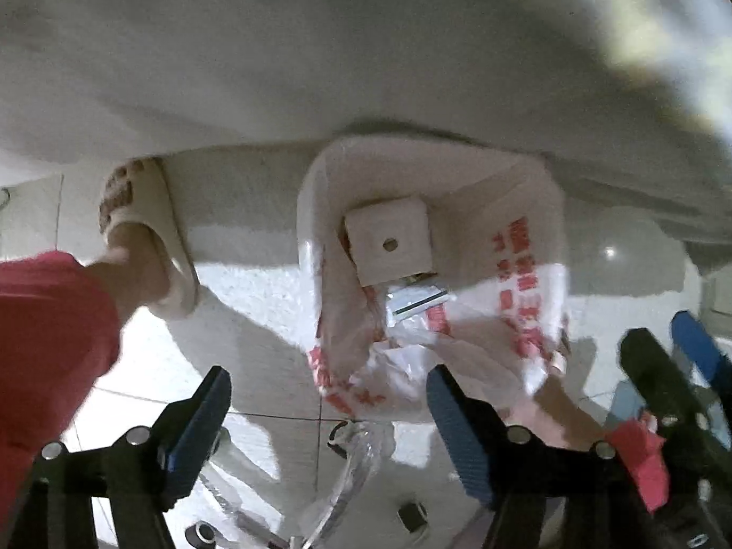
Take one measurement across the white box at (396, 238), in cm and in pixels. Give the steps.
True size: about 9.8 cm
Opposite edges: (350, 249), (429, 232)
Size in pixels = sqrt((429 - 350)^2 + (249 - 232)^2) = 81 px
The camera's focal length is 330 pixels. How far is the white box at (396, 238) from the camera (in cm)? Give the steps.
Depth = focal length * true size / size in pixels = 330 * 9.8 / 81 = 39.9 cm
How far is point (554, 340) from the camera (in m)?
0.243
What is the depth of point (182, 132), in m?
0.173
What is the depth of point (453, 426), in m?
0.091
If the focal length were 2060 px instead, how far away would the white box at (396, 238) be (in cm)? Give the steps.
Depth = focal length * true size / size in pixels = 2060 * 9.8 / 81 = 249.2 cm
